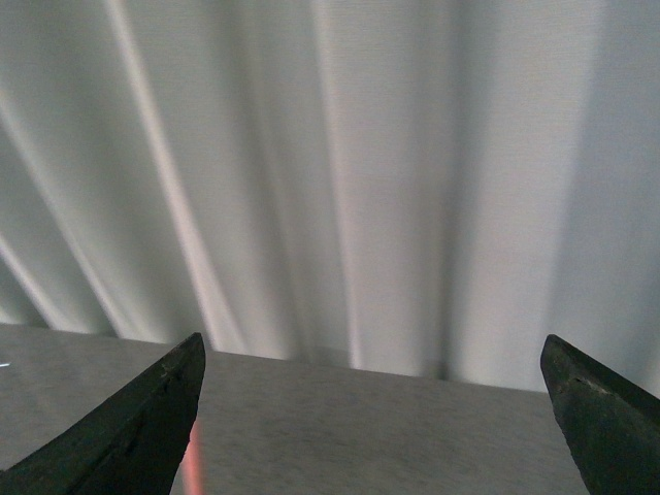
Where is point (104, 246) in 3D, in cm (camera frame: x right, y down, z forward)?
(-27.1, -0.7, 48.8)

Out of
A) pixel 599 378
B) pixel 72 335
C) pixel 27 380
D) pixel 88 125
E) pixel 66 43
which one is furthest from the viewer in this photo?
pixel 72 335

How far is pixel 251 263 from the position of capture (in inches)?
18.02

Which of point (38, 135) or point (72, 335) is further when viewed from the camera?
point (72, 335)

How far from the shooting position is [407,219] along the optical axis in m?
0.38

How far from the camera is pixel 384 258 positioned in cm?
39.7

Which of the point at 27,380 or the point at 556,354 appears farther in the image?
the point at 27,380

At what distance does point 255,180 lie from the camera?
42.1cm

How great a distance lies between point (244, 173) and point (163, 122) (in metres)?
0.09

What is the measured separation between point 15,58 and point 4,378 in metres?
0.43

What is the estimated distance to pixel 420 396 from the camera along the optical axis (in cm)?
45.6

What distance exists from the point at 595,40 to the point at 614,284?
0.22m

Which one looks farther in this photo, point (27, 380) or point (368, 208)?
point (27, 380)

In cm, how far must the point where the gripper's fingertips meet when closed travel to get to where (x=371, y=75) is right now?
25.5

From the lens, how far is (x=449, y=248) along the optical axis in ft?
1.40

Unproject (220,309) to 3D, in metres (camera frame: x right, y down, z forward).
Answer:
(-0.135, 0.070, 0.500)

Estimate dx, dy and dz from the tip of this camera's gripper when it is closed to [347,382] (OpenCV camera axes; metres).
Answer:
(0.011, 0.131, 0.387)

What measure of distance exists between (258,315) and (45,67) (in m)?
0.33

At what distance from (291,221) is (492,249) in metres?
0.22

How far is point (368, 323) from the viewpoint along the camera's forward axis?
0.45 metres

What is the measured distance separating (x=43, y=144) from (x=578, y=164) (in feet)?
1.60

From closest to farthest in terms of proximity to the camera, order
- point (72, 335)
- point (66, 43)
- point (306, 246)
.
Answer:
point (66, 43) < point (306, 246) < point (72, 335)

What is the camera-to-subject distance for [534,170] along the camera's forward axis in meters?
0.31

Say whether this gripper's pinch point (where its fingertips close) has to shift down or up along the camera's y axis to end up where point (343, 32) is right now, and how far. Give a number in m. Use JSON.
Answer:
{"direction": "up", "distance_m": 0.177}

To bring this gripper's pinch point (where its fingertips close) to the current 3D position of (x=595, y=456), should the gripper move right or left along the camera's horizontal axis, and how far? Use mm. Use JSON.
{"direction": "right", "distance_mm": 45}

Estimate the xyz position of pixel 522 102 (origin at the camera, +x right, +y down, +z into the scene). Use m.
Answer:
(0.137, -0.108, 0.292)

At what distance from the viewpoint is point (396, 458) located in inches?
15.71
